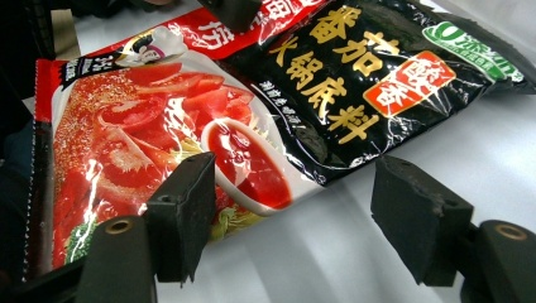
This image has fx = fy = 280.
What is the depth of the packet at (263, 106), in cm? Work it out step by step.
Real size ≈ 20.3 cm
Edges: (36, 180), (490, 34)
Apparent size = √((490 - 36)² + (180 - 34)²) = 477 px
Distance = focal length × real size / apparent size = 280 × 20.3 / 477 = 11.9 cm
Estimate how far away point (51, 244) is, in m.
0.096
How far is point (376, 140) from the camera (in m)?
0.109
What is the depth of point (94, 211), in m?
0.098
